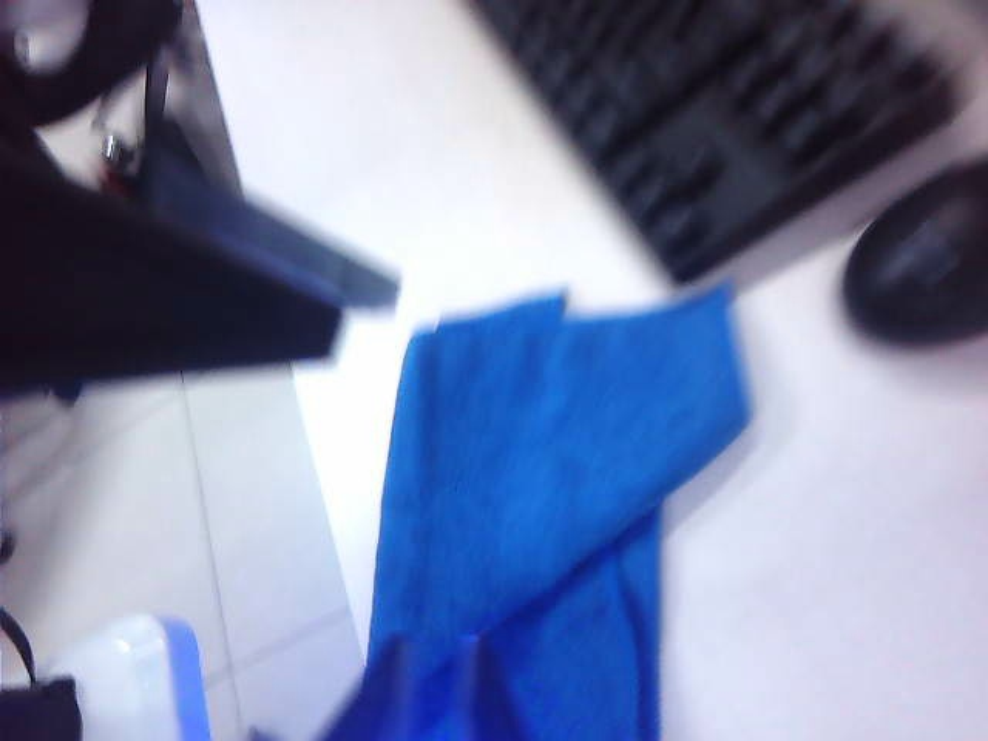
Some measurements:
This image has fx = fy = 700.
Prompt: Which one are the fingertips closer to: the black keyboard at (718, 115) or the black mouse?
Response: the black mouse

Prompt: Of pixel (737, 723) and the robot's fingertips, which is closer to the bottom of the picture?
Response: pixel (737, 723)

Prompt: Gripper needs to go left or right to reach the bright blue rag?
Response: right

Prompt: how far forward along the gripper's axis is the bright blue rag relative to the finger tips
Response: 18.6 centimeters

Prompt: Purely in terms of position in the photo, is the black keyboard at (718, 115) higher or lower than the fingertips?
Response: higher

